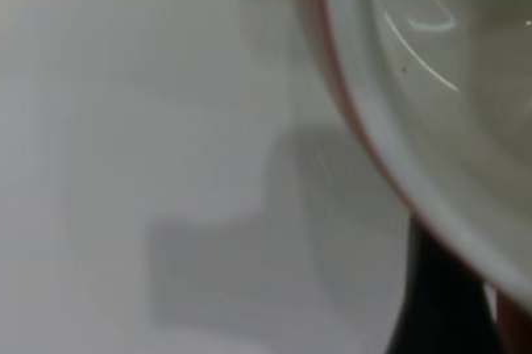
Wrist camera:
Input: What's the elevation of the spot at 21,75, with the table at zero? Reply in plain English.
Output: It's 0.0 centimetres up.
